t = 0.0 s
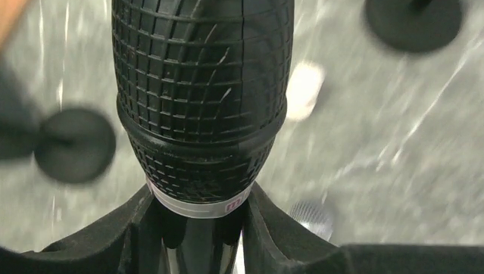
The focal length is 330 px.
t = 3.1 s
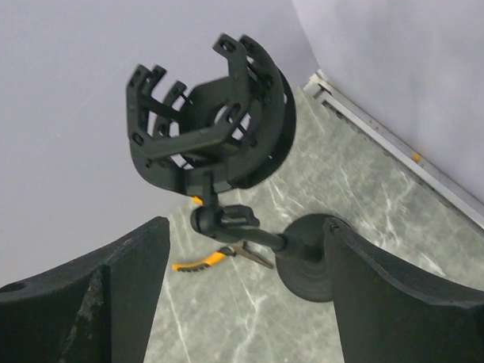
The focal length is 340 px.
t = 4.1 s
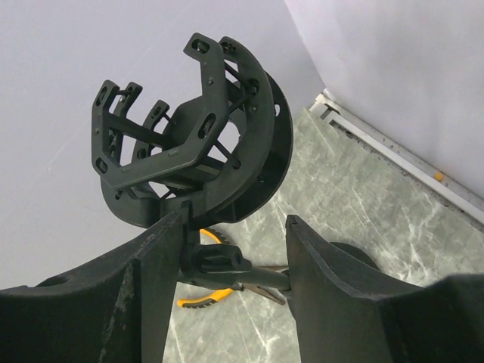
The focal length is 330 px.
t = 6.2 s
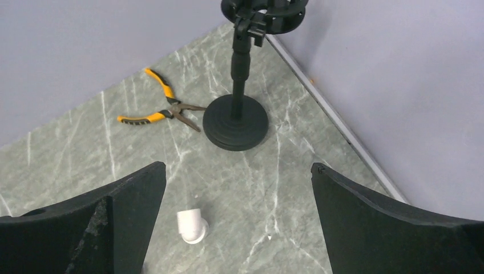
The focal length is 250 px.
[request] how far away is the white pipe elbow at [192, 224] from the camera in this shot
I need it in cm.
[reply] 34.6
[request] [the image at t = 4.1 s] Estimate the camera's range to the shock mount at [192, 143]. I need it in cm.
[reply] 13.6
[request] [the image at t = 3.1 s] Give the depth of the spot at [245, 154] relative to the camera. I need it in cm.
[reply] 19.2
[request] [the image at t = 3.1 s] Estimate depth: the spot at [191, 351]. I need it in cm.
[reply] 47.1
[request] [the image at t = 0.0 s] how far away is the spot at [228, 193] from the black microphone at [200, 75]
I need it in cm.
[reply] 4.1
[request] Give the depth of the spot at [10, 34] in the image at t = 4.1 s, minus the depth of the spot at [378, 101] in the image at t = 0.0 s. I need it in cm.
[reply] -16.3
